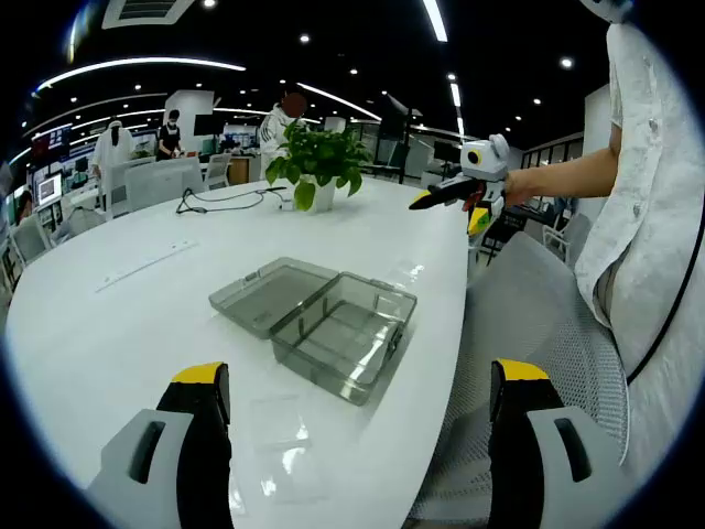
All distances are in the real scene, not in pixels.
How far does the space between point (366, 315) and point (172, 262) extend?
39.8 centimetres

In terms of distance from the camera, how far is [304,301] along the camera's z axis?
0.268 m

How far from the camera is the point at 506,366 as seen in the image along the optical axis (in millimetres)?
83

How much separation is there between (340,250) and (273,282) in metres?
0.208

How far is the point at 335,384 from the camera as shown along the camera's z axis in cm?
19.2

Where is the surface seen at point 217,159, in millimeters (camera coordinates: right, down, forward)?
(-1635, -1217, 2159)

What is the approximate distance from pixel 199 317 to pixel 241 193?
844mm

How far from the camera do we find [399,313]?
0.314m

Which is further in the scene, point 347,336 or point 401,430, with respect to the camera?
point 347,336

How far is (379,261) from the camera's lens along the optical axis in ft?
1.594

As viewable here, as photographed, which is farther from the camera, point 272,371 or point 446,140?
point 446,140

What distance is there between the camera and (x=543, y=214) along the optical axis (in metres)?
2.119

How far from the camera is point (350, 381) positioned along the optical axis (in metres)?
0.179

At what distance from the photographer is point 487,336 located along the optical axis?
27.3cm

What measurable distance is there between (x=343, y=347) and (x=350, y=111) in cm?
600.6

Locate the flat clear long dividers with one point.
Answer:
(278, 436)

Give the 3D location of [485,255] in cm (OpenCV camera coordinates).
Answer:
(160.0, -10.3, 259.6)

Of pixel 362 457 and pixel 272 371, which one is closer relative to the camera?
pixel 362 457
